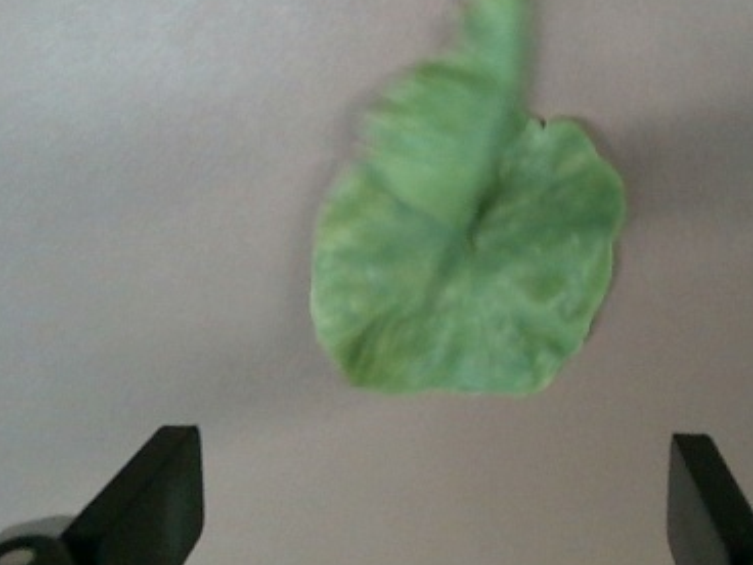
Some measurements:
[request] Determine if the end effector, advanced 0.24 meters along its pointing direction, would still be short of the crinkled green lettuce leaf.
[reply] no
[request] L/R offset to the crinkled green lettuce leaf from the tips?
[reply] 0.004 meters to the right
[request] Quick one: in the hand's frame, is the crinkled green lettuce leaf up or down from the tool line, and how far?
[reply] 0.032 meters up
